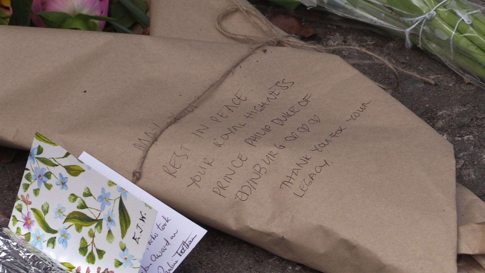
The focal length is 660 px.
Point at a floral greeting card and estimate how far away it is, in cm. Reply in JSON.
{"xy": [78, 214], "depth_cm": 40.9}
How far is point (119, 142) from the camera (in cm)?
43.5
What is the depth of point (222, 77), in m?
0.472
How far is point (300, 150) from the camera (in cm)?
43.6
